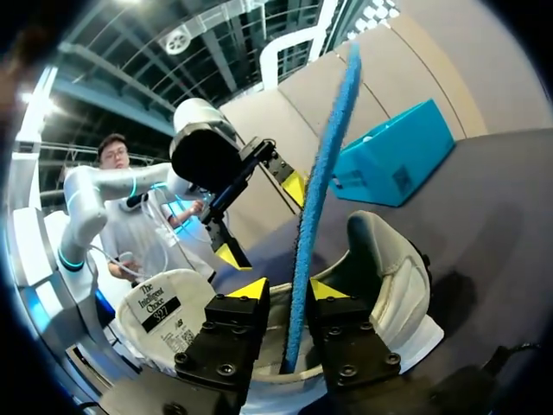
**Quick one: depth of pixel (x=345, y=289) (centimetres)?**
12.6 cm.

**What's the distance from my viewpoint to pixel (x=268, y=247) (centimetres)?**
68.1 cm.

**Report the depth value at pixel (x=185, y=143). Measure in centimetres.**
16.1 cm.

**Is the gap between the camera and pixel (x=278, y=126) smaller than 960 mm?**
No.

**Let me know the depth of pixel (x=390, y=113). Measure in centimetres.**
150.0 cm.

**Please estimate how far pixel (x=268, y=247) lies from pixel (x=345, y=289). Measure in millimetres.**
572 mm.

